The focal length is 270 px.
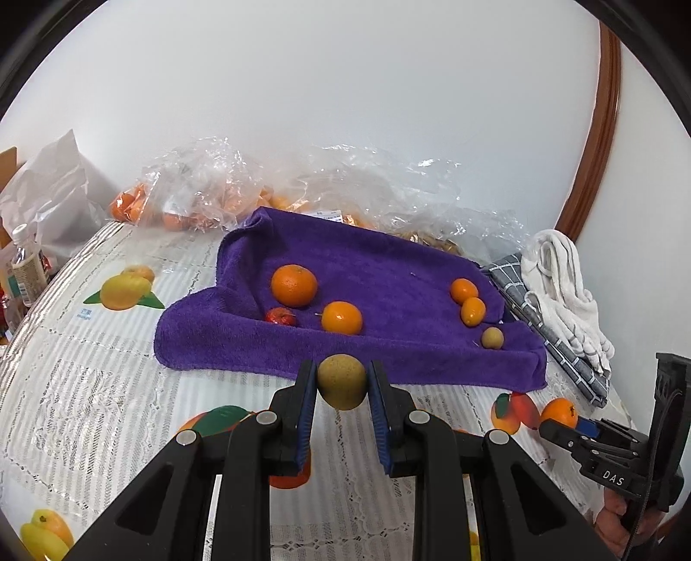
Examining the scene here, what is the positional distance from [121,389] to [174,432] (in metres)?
0.050

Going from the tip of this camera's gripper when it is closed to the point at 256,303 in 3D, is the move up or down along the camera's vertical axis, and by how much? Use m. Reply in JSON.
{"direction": "up", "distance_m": 0.032}

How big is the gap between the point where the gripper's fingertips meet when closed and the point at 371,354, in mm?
54

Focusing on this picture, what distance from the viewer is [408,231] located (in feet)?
1.238

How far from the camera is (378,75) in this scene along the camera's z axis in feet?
1.024

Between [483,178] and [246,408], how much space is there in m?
0.554

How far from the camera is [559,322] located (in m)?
0.310

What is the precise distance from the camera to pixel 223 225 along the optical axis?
27.9cm

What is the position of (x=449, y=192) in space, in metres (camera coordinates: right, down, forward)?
(0.176, -0.175, 0.382)

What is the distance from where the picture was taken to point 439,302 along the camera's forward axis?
31.8 centimetres

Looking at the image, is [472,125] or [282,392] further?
[472,125]

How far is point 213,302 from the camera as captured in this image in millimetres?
160

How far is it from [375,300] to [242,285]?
0.460 feet

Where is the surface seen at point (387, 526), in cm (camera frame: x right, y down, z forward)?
(2.7, 13.1, 11.0)

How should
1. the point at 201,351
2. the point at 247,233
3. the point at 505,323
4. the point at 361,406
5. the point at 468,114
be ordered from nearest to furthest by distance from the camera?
the point at 201,351 < the point at 361,406 < the point at 247,233 < the point at 505,323 < the point at 468,114

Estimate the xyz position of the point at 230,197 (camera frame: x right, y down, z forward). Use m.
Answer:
(-0.138, -0.127, 0.292)

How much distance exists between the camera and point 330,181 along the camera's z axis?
34.7 cm

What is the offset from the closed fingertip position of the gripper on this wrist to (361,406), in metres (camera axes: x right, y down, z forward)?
(0.014, 0.041, 0.048)

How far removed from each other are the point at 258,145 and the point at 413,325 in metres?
0.356

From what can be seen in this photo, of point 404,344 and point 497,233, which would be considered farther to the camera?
point 497,233

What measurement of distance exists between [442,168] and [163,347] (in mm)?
423

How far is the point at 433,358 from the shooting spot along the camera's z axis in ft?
0.637

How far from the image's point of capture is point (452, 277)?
0.378m

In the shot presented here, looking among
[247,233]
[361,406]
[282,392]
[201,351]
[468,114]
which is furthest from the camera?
[468,114]

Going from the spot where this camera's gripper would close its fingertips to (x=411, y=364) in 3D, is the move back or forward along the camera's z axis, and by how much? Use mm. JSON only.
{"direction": "forward", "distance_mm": 62}

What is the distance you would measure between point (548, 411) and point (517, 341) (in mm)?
110

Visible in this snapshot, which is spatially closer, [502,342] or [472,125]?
[502,342]
